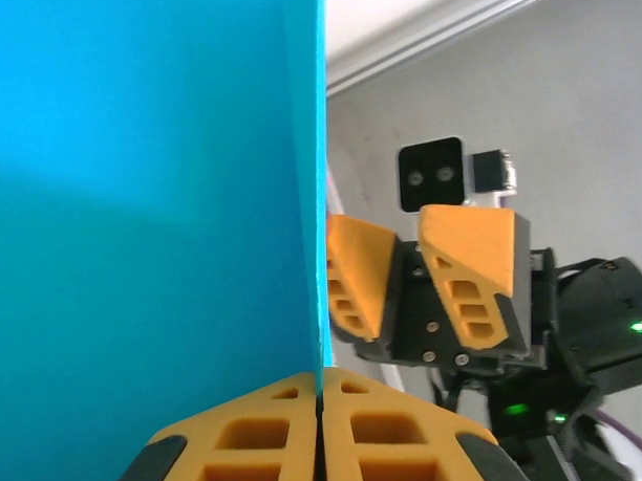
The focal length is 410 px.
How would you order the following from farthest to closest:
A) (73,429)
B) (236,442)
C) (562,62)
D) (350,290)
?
1. (562,62)
2. (350,290)
3. (73,429)
4. (236,442)

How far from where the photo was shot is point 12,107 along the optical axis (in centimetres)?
12.4

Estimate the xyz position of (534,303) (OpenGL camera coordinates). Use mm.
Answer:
(98, -29, -192)

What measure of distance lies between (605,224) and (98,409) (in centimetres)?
73.2

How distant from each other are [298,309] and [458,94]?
2.323 ft

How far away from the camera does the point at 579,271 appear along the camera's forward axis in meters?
0.26

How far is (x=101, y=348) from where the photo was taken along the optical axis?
0.400ft

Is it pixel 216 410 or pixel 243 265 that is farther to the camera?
pixel 243 265

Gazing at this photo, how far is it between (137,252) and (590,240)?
2.335 feet

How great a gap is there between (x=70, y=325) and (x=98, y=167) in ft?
0.16

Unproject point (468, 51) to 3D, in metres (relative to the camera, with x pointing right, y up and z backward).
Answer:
(0.258, 0.331, -0.720)

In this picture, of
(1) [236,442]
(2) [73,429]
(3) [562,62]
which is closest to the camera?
(1) [236,442]

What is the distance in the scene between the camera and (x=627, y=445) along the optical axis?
298mm

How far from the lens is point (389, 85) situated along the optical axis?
30.52 inches

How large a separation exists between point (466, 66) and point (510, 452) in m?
0.66

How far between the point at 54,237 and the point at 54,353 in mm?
35

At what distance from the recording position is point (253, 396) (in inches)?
3.04

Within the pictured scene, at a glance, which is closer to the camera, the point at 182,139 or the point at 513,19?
the point at 182,139

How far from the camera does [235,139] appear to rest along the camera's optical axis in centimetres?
12.9

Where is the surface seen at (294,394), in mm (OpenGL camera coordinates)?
(-5, -30, -80)

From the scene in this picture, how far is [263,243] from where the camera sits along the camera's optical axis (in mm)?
127

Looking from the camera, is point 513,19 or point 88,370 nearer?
point 88,370

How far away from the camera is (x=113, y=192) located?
4.93 inches
